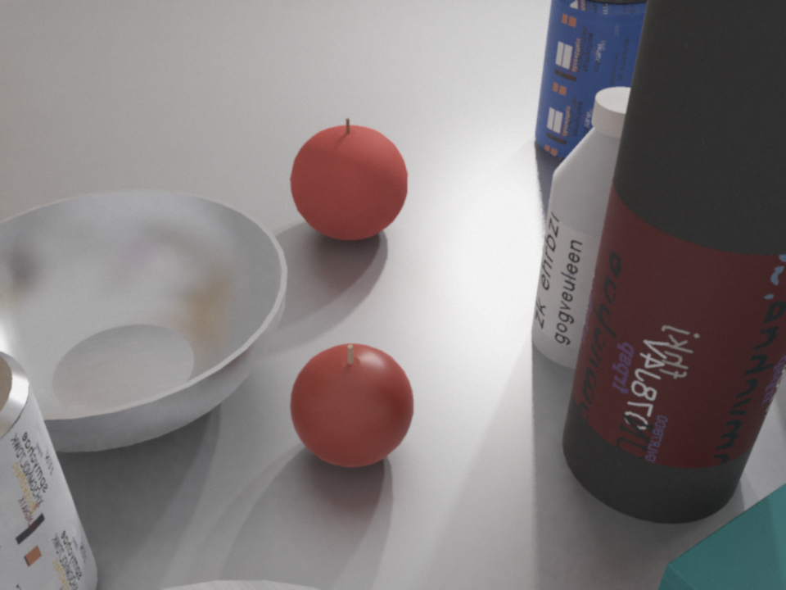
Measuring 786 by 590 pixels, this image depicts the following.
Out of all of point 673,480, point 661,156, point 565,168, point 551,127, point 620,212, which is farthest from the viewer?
point 551,127

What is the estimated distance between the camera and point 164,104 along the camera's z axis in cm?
74.0

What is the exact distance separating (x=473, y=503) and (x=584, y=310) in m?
0.122

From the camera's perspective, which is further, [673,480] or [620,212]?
[673,480]

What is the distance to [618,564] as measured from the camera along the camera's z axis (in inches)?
14.65

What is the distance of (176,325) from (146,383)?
0.049m

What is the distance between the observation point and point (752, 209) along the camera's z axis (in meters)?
0.283

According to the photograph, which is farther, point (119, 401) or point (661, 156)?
point (119, 401)

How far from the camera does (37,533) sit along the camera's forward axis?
0.303m

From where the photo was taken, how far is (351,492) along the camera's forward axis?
1.322 ft

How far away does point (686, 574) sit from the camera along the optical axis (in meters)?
0.334

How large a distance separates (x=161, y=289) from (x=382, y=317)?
0.449 ft

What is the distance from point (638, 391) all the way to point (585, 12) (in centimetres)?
33.7

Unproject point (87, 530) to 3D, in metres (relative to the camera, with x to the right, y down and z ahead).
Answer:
(-0.142, 0.109, 0.384)

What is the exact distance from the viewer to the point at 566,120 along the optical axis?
2.089 ft

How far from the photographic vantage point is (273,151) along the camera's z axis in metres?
0.673

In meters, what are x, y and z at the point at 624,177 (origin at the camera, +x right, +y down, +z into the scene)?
(0.089, -0.045, 0.318)

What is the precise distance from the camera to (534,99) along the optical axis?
75.3 centimetres

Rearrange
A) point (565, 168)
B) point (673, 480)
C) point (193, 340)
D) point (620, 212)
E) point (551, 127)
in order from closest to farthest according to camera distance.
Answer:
point (620, 212)
point (673, 480)
point (565, 168)
point (193, 340)
point (551, 127)

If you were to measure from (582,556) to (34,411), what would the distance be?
241mm

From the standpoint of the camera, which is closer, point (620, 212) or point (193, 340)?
point (620, 212)

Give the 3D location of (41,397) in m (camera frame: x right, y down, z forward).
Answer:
(-0.189, 0.055, 0.444)

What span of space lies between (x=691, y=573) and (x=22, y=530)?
25.8 cm
